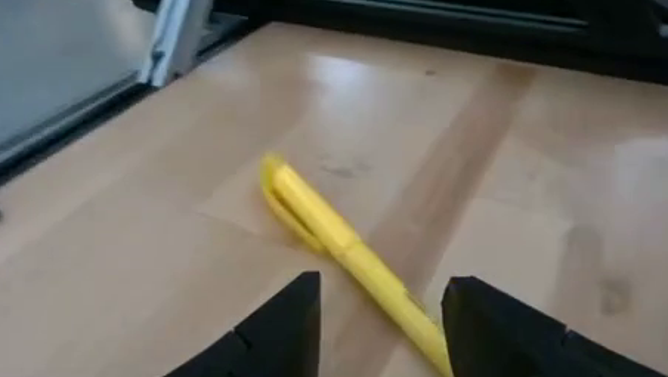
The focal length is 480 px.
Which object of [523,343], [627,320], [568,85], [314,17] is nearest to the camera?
[523,343]

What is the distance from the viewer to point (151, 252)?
169 millimetres

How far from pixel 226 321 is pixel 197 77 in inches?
6.85

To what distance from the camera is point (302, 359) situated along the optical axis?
2.98 inches

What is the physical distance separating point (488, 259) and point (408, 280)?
0.028m

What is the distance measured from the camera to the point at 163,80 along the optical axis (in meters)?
0.270

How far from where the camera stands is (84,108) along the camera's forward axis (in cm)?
25.5

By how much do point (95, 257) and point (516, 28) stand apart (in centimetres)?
23.7

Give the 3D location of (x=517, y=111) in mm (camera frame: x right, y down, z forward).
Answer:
(88, -37, 228)

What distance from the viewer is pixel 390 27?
297 mm

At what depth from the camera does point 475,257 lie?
6.24 inches

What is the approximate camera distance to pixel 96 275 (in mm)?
162

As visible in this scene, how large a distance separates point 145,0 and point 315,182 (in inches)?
10.94

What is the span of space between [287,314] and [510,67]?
0.754 ft

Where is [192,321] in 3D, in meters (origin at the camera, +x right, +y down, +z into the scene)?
(-0.043, 0.041, 0.145)

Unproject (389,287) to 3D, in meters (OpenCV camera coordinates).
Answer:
(0.017, 0.030, 0.143)

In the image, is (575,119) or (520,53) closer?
(575,119)

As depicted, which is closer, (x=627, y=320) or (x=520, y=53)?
(x=627, y=320)

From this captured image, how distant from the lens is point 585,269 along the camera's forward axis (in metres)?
0.152

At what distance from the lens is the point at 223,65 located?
11.27 inches

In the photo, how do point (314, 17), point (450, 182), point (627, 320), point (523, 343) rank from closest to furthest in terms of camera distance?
point (523, 343) < point (627, 320) < point (450, 182) < point (314, 17)

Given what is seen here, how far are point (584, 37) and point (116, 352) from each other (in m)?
0.256

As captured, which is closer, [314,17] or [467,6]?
[467,6]
